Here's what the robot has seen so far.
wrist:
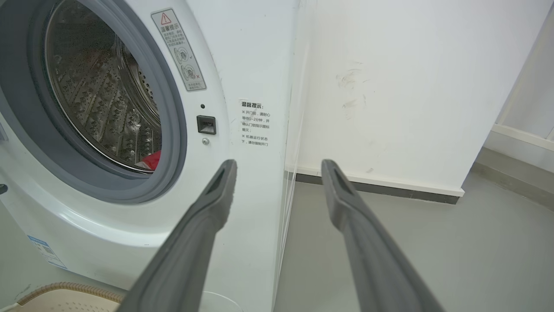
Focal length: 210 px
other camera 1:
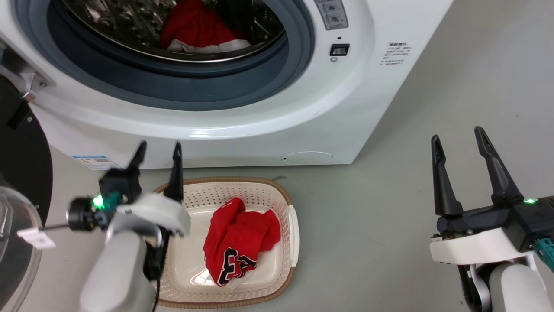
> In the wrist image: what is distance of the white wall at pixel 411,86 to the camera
699 mm.
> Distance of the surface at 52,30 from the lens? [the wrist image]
335 mm.
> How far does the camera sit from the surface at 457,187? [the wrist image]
818 mm.
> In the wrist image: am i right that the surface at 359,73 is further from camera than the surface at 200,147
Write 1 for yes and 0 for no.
1
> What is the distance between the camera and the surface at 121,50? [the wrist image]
633 mm.
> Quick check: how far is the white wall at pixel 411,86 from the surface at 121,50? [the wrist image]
927 mm.
